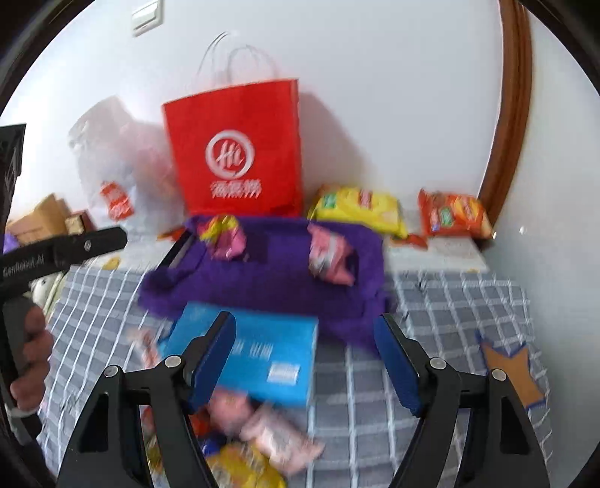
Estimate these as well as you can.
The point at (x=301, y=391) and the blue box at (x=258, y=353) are 0.054 metres apart.
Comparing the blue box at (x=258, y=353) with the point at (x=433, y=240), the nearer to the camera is the blue box at (x=258, y=353).
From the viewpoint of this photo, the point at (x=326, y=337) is 0.258 metres away.
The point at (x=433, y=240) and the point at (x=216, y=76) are 0.543 metres apart.
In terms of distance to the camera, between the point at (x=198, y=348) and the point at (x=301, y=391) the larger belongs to the point at (x=301, y=391).
